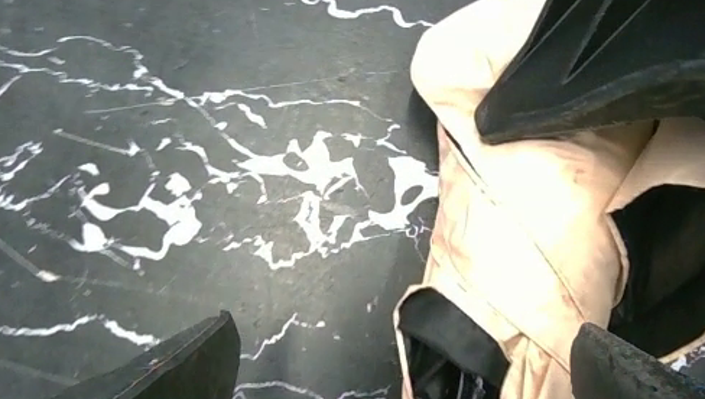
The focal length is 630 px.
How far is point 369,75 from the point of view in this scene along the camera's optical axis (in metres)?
0.234

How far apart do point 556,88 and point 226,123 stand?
0.391 ft

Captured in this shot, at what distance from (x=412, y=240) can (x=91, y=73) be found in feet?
0.420

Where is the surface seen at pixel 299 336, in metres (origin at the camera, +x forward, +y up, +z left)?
(0.217, -0.048, 0.018)

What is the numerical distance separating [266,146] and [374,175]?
40mm

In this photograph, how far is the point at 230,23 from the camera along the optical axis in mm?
238

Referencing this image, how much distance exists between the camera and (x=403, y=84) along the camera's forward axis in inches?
9.21

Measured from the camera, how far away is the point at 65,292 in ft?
0.721

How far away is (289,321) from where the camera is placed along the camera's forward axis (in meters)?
0.218

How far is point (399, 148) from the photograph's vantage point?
23.0 cm

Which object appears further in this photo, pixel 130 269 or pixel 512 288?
pixel 130 269

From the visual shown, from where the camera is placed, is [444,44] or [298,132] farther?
[298,132]

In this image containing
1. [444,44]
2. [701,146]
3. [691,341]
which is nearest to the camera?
[701,146]

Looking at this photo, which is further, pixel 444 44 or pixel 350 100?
pixel 350 100

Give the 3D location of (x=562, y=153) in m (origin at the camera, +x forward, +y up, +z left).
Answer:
(0.171, 0.013, -0.058)

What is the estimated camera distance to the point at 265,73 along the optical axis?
23.4 cm

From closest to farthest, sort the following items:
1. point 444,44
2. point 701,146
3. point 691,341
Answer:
point 701,146 → point 691,341 → point 444,44

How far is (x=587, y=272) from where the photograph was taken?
16.8 centimetres

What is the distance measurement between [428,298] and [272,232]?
7.0 cm

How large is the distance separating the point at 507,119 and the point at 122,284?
0.141 meters

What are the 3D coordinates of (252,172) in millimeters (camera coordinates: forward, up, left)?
(228, 9, 35)

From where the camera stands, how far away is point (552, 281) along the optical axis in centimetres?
16.7

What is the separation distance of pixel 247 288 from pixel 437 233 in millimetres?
72
